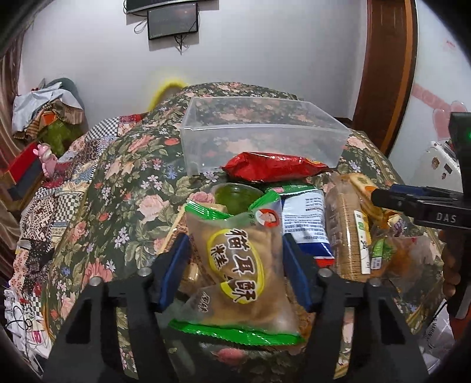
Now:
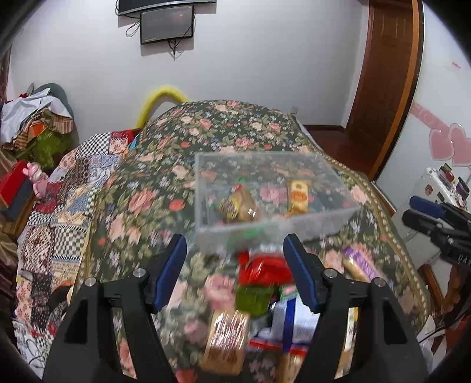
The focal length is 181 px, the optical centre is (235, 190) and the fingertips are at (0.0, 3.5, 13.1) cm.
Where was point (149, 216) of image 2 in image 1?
[145, 151]
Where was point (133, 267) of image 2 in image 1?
[120, 195]
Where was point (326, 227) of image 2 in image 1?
[321, 155]
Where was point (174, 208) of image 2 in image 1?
[169, 143]
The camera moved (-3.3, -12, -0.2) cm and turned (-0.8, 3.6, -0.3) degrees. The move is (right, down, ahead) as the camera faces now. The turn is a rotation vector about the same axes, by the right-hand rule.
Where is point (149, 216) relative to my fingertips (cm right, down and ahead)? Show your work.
Same point in image 1: (145, 151)
Lens distortion: too large to triangulate
Estimated depth ≈ 28.6 cm
Right of the camera ≈ -14.9 cm
Down from the camera ≈ 4.5 cm
From the fingertips = (right, down, depth) - fingertips = (-14.9, 4.5, 28.6) - (0.0, 3.5, 13.1) = (-14.9, 1.0, 15.5) cm
Between the fingers? no
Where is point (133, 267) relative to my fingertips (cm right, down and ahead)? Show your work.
Same point in image 1: (120, 195)
Lens distortion: too large to triangulate
Estimated depth ≈ 22.9 cm
Right of the camera ≈ -15.9 cm
Down from the camera ≈ 12.0 cm
From the fingertips = (right, down, depth) - fingertips = (-15.9, 12.0, 22.9) - (0.0, 3.5, 13.1) = (-15.9, 8.5, 9.8) cm
Between the fingers? no
